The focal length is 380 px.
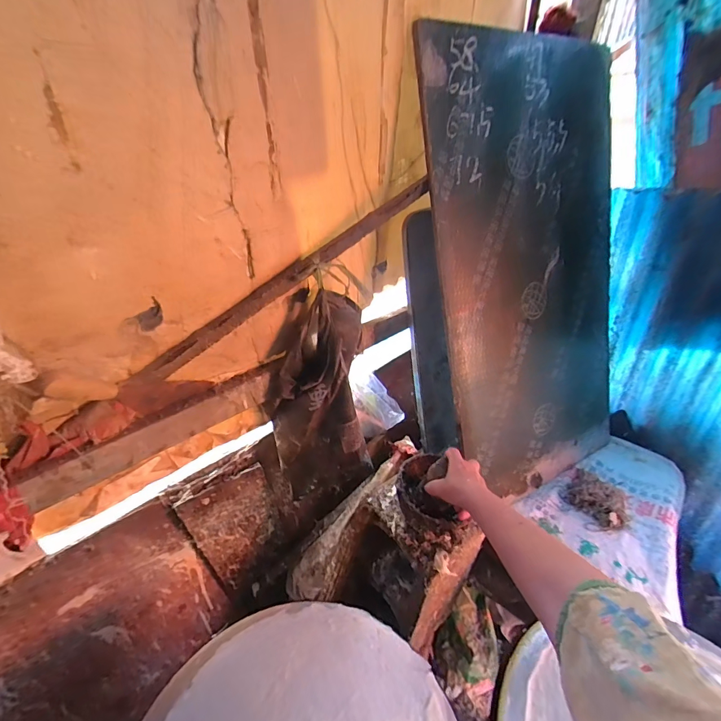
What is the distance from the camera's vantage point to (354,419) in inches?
26.78

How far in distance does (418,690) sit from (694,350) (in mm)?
910

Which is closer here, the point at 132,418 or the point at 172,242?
the point at 172,242

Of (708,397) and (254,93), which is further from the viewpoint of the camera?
(708,397)

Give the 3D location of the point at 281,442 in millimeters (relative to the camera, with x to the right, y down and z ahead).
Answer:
(-139, 145, 669)

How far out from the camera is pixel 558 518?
828mm

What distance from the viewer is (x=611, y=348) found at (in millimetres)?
968

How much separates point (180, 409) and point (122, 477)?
14.7cm

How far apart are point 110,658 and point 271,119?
35.67 inches

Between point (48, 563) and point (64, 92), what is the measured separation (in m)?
0.582

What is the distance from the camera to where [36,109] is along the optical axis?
0.301m

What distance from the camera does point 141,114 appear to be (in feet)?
1.157

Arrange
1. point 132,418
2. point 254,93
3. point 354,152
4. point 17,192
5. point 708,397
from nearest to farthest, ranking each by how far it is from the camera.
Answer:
point 17,192 → point 254,93 → point 132,418 → point 354,152 → point 708,397

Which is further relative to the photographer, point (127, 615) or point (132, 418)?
point (127, 615)

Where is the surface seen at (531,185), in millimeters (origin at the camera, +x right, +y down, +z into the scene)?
(330, -338, 732)

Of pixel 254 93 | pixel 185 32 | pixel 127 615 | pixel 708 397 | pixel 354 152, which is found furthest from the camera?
pixel 708 397

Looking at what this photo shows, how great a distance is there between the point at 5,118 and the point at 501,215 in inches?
26.97

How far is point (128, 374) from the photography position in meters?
0.484

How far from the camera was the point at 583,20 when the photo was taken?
0.749m

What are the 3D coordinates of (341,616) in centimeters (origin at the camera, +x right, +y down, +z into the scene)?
(-2.7, 35.9, 53.3)

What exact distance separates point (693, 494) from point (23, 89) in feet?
4.692

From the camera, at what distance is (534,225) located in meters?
0.746

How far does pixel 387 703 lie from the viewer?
0.451m
